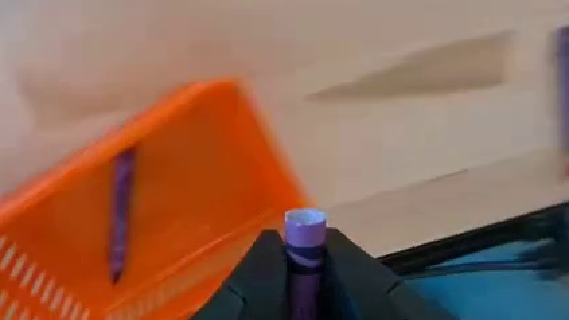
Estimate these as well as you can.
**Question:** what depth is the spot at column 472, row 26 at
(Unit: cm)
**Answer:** 23.4

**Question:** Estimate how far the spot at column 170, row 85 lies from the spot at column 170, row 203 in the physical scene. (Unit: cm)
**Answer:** 6.5

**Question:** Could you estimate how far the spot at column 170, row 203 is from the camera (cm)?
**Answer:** 23.3

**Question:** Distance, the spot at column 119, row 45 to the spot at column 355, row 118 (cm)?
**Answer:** 12.6

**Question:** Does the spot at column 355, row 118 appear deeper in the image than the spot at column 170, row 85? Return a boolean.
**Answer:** true

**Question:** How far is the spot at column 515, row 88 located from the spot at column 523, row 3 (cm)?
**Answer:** 4.7

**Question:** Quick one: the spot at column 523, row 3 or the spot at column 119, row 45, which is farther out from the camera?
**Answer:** spot at column 523, row 3

